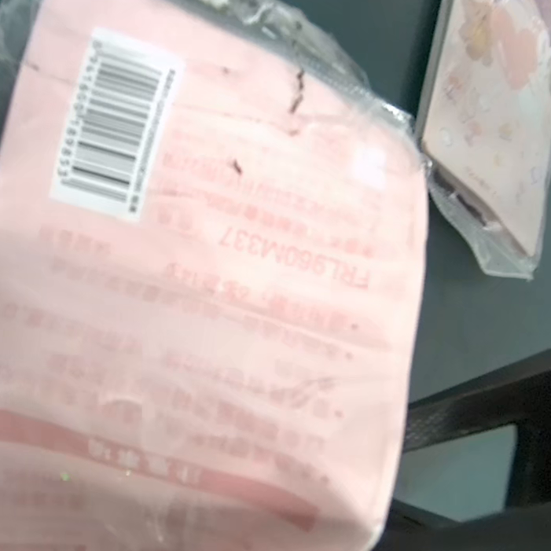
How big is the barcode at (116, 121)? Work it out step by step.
True span ≈ 2.9 cm
Edges: (91, 209), (139, 42)
Span in the image = √((139 − 91)² + (209 − 42)²) = 174 px
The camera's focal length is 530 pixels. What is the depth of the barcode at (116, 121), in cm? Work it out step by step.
Depth = focal length × true span ÷ span in the image = 530 × 2.9 ÷ 174 = 8.8 cm
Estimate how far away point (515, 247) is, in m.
0.207
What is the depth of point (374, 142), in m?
0.098
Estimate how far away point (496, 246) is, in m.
0.204
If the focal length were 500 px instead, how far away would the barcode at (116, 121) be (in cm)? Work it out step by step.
Depth = focal length × true span ÷ span in the image = 500 × 2.9 ÷ 174 = 8.3 cm
